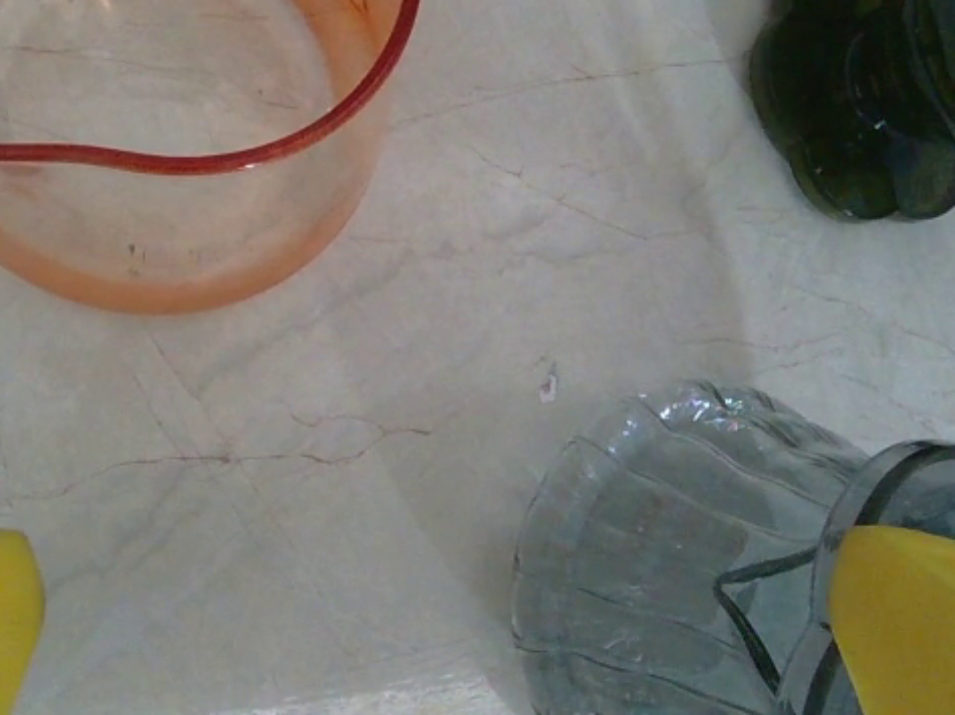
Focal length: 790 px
[request] Which gripper side, left or right, should face away from the ribbed dripper at (681, 575) for a sideways push, as the camera sees it?
[reply] left
[request] Is it wrong to say the ribbed dripper at (681, 575) isn't to the right of the green dripper at (923, 51)?
[reply] no
[request] Suppose you trimmed away the right half of the picture. Would most of the green dripper at (923, 51) remain?
[reply] no
